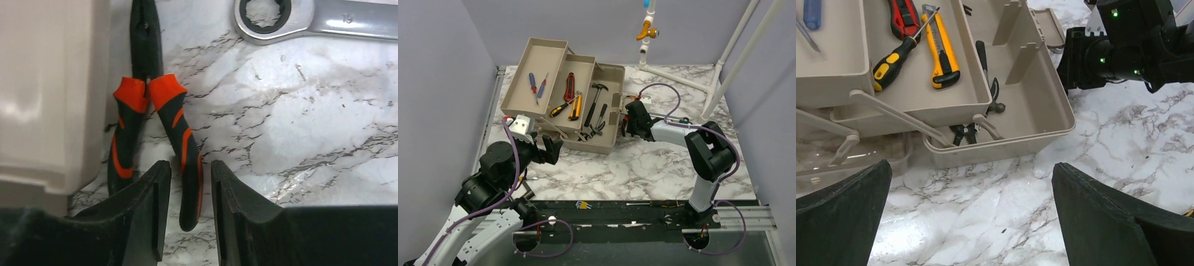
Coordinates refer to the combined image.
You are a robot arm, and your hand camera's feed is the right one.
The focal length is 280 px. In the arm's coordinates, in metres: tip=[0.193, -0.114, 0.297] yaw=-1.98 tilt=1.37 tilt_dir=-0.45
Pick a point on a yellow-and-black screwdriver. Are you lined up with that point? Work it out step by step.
Yellow-and-black screwdriver: at (894, 63)
Where the gripper would land if lowered straight down: (948, 240)
Error right in the picture ≈ -0.083 m
Error up in the picture ≈ 0.181 m
Picture right, in the arm's axes = (cos(yaw), sin(yaw)) = (cos(-1.98), sin(-1.98)) = (-0.398, -0.917)
Picture up, in the arm's axes = (-sin(yaw), cos(yaw)) = (0.917, -0.398)
Move = error right · picture right + error up · picture up = -0.083 · (-0.398, -0.917) + 0.181 · (0.917, -0.398) = (0.199, 0.004) m
New position = tip + move = (0.193, -0.114) + (0.199, 0.004) = (0.392, -0.110) m
Length of the move = √(0.199² + 0.004²) = 0.199 m
Lined up (within 0.02 m)? 0.199 ≥ 0.02, so no
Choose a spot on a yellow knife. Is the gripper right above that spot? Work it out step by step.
Yellow knife: at (940, 52)
Where the gripper would land if lowered straight down: (948, 240)
Error right in the picture ≈ -0.028 m
Error up in the picture ≈ 0.210 m
Picture right, in the arm's axes = (cos(yaw), sin(yaw)) = (cos(-1.98), sin(-1.98)) = (-0.398, -0.917)
Picture up, in the arm's axes = (-sin(yaw), cos(yaw)) = (0.917, -0.398)
Move = error right · picture right + error up · picture up = -0.028 · (-0.398, -0.917) + 0.210 · (0.917, -0.398) = (0.204, -0.058) m
New position = tip + move = (0.193, -0.114) + (0.204, -0.058) = (0.397, -0.172) m
Length of the move = √(0.204² + (-0.058)²) = 0.212 m
Lined up (within 0.02 m)? 0.212 ≥ 0.02, so no
